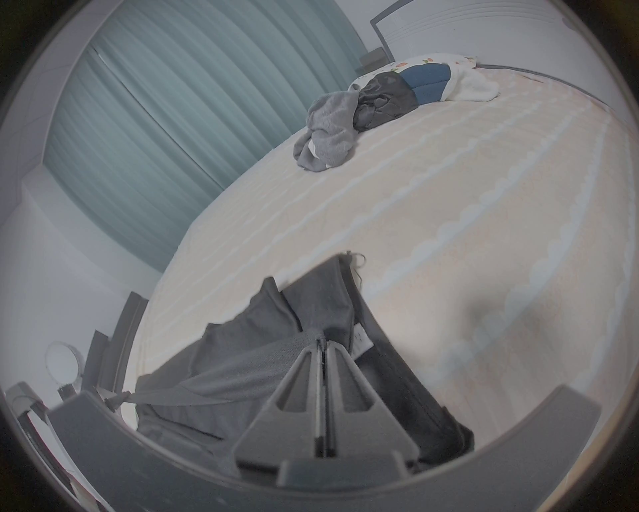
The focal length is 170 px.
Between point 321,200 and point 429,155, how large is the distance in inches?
6.68

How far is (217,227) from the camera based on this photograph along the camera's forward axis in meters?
0.561

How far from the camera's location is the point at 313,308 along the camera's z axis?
140 millimetres

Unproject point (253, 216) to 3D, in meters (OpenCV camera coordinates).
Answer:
(-0.156, -0.094, 0.390)

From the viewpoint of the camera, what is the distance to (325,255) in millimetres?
188

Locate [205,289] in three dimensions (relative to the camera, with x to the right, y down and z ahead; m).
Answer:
(-0.242, 0.072, 0.322)

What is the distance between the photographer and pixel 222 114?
0.964 meters

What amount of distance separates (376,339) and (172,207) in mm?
2010

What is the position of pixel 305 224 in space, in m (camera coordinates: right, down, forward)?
(-0.020, -0.045, 0.245)

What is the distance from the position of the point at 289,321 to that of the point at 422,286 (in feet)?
0.370

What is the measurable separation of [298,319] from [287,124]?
1484 mm

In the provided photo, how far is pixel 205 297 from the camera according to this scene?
0.302m

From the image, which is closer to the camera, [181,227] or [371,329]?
[371,329]

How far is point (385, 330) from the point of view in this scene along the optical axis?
0.371ft

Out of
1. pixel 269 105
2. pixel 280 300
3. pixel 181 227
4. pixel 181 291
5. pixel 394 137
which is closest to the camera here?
pixel 280 300

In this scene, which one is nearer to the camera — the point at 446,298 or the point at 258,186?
the point at 446,298

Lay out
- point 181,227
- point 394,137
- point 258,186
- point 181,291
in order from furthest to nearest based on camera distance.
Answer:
point 181,227
point 258,186
point 181,291
point 394,137

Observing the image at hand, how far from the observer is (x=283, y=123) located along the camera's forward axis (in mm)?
1124

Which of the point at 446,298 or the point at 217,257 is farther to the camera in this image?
the point at 217,257

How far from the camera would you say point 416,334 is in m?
0.100

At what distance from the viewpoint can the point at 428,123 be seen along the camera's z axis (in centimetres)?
23.8

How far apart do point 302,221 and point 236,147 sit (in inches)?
54.59

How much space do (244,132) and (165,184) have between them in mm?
885
